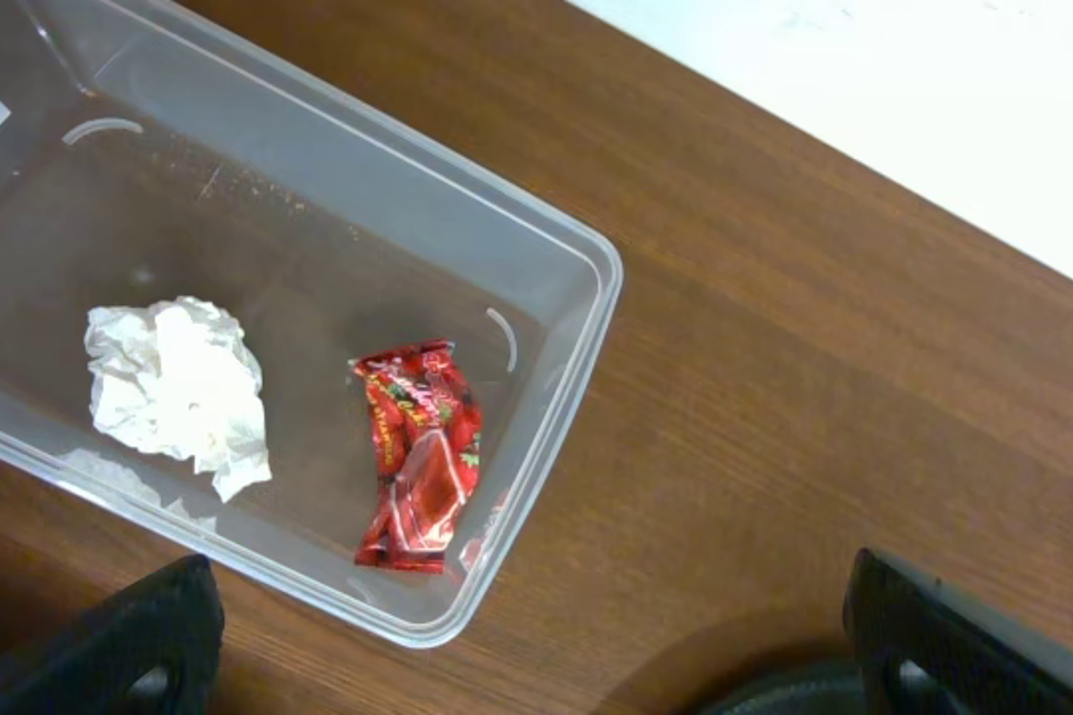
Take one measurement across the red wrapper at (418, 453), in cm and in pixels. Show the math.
Real size ≈ 11.0 cm
Opposite edges: (417, 344), (420, 571)
Apparent size = sqrt((420 - 417)^2 + (571 - 344)^2) = 227 px
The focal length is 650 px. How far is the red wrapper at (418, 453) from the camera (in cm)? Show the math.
Distance = focal length * real size / apparent size = 650 * 11.0 / 227 = 31.5 cm
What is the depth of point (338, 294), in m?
0.357
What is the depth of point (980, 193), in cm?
44.5
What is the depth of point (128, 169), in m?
0.349
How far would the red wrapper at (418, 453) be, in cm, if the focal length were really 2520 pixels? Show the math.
Distance = focal length * real size / apparent size = 2520 * 11.0 / 227 = 122.1 cm
